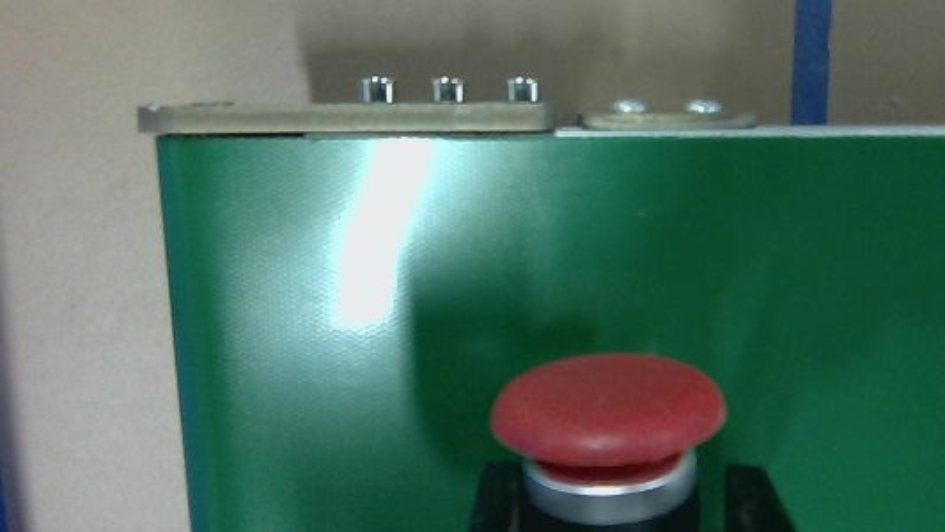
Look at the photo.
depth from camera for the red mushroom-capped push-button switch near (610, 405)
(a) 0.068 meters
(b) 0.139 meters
b
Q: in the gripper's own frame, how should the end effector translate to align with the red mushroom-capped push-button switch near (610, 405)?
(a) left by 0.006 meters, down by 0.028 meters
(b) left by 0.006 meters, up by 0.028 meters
b
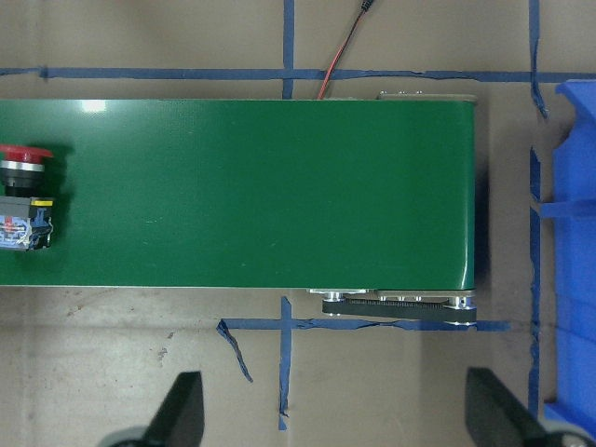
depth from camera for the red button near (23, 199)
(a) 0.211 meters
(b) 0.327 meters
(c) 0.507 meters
b
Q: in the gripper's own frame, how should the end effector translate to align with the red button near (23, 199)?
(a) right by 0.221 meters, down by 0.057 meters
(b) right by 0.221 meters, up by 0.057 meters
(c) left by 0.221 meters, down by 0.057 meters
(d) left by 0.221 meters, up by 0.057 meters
d
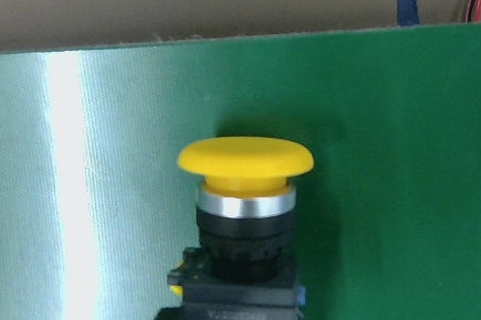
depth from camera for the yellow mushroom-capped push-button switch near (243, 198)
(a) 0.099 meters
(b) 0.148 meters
b
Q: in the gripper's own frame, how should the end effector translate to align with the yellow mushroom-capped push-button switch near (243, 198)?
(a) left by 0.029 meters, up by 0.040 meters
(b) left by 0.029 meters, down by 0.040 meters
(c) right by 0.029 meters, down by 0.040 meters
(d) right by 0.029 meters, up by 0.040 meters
a
